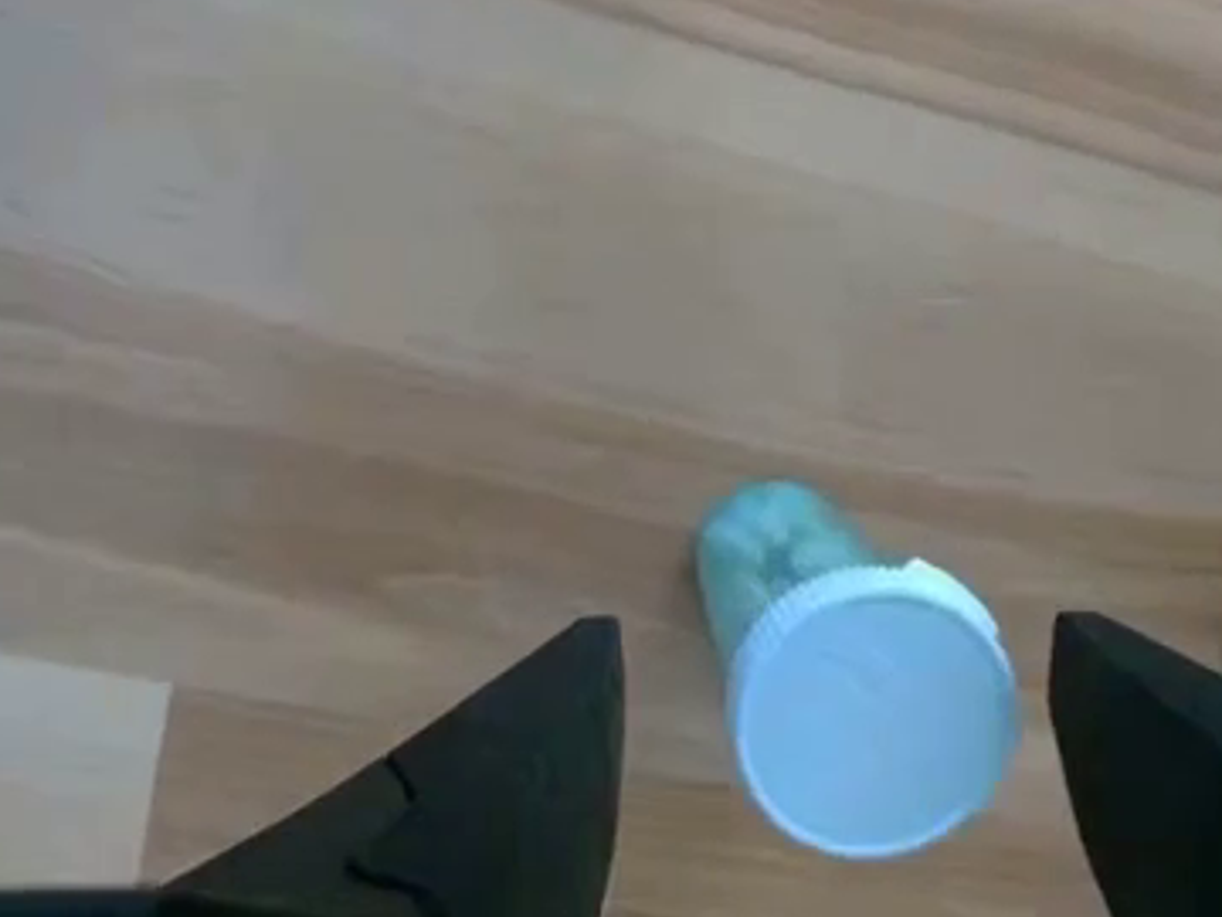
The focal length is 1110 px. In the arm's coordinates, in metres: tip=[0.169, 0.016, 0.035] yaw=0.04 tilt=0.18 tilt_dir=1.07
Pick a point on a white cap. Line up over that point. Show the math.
White cap: pixel (867, 708)
Where the gripper would land: (860, 658)
Gap right in the image ≈ -0.001 m
Gap up in the image ≈ 0.000 m
Image right, in the arm's axes = (cos(yaw), sin(yaw)) = (cos(0.04), sin(0.04)) = (0.999, 0.040)
Image up, in the arm's axes = (-sin(yaw), cos(yaw)) = (-0.040, 0.999)
Move = gap right × image right + gap up × image up = -0.001 × (0.999, 0.040) + 0.000 × (-0.040, 0.999) = (-0.001, 0.000) m
Goal = tip + move = (0.169, 0.016) + (-0.001, 0.000) = (0.168, 0.016) m
Length of the move = √((-0.001)² + 0.000²) = 0.001 m
Lined up already (within 0.02 m)? 0.001 < 0.02, so yes
